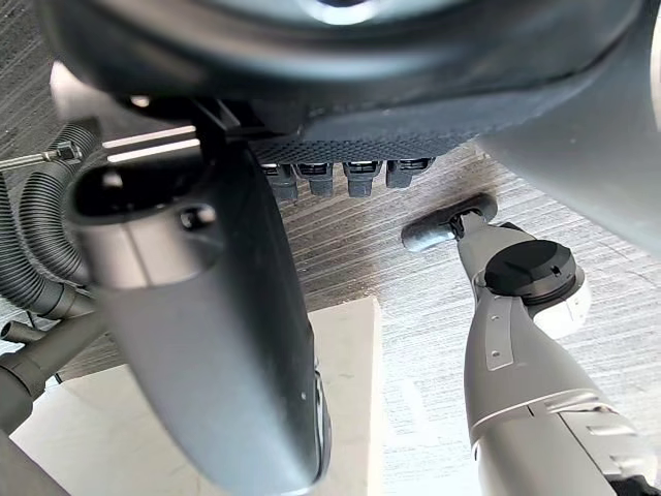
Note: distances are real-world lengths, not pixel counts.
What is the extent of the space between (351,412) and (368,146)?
491 millimetres

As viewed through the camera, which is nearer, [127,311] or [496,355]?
[127,311]

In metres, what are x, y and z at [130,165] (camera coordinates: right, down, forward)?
(-0.032, -0.013, 0.049)

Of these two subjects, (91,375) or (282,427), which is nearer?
(282,427)

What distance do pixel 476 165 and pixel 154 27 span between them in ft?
2.238

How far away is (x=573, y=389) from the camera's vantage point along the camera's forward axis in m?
0.226

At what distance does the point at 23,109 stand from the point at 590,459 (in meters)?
1.155

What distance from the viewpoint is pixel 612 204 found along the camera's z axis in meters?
0.099

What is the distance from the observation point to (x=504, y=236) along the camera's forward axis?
0.431 m

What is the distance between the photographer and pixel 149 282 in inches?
1.66

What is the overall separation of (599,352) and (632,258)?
0.880 feet

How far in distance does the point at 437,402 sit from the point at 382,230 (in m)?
0.564

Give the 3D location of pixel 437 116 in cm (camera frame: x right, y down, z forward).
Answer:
(1.9, -2.6, 6.1)

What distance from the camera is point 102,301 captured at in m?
0.044

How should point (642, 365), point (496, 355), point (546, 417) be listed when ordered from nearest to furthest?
point (546, 417) < point (496, 355) < point (642, 365)

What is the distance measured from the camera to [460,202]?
663 mm

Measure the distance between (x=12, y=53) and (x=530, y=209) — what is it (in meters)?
1.199

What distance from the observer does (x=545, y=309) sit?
1.109 ft

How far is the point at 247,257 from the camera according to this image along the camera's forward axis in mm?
52

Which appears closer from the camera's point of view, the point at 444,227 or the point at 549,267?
the point at 549,267

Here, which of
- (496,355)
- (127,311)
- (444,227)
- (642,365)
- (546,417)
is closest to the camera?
(127,311)

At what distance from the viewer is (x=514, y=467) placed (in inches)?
8.02

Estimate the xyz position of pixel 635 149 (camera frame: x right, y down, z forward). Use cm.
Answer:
(8.1, -2.7, 8.3)
